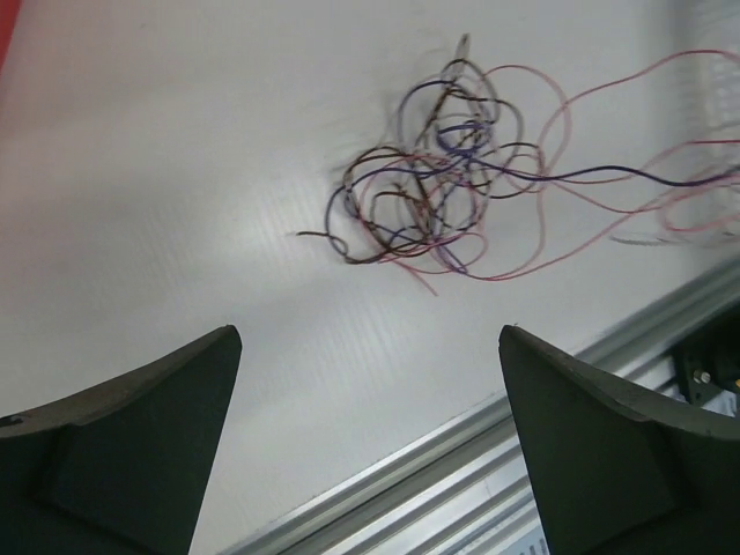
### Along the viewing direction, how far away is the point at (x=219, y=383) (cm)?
13.2 cm

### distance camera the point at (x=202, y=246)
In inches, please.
10.4 in

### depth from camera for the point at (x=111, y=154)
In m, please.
0.243 m

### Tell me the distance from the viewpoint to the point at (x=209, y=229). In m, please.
0.264 m

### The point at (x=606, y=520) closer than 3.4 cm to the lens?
no

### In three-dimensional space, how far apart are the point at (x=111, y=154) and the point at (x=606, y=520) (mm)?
268 mm

